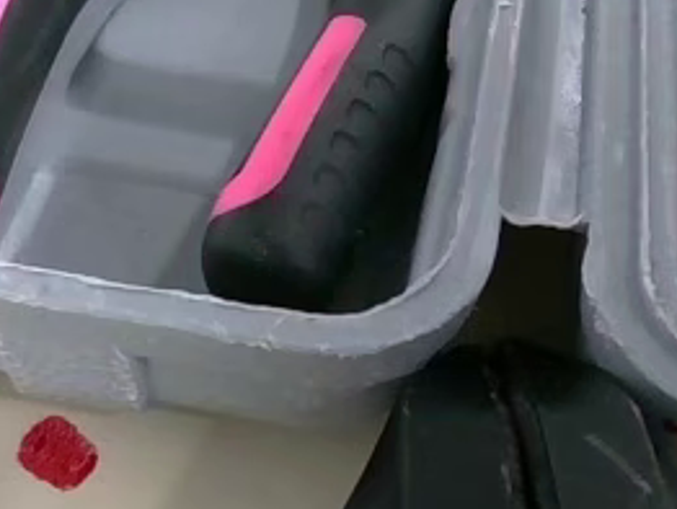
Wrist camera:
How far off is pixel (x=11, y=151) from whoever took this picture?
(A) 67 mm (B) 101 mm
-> (B)
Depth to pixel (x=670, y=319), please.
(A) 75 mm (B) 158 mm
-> (A)
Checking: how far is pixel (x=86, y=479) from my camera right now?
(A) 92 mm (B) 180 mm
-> (A)
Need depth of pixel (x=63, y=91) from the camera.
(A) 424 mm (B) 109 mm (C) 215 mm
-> (B)
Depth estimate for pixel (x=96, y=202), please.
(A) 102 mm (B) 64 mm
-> (A)
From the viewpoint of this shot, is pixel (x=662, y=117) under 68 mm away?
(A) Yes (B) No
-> (B)
